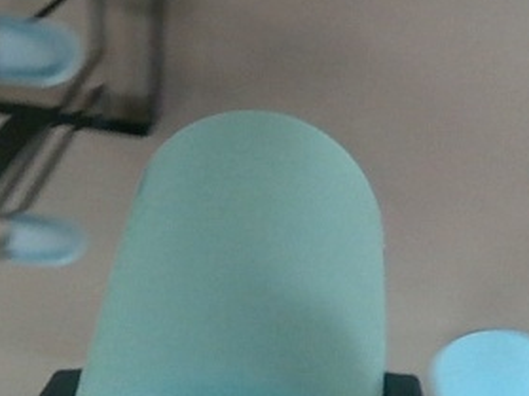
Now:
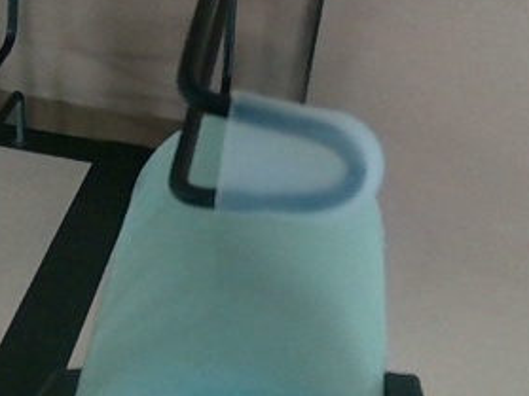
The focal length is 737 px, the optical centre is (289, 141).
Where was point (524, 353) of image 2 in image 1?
hidden
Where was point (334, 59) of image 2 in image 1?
[175, 42]
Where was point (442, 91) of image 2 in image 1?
[254, 66]
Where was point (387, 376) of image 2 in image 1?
on the gripper
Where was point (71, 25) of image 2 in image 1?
out of view
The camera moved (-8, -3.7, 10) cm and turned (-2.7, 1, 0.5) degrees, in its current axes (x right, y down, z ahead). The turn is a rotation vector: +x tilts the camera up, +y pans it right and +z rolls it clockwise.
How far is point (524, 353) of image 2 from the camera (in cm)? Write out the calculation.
In image 1: hidden, so can't triangulate
Estimated depth ≈ 34.1 cm
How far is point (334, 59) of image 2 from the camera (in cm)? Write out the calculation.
In image 1: (175, 42)
Lens distortion: small
Corrected for the turn = (175, 42) rotated by (2.7, -1, -0.5) degrees = (160, 7)
Parallax in x = 160 - 334 = -174 px
Pixels from centre = 160 - 289 = -129 px
Depth = (focal length * move right - pixels from centre * move ahead) / parallax = (737 * (-8) - (-129) * 10) / (-174) = (-5896 - (-1290)) / (-174) = -4606 / (-174) = 26.5 cm
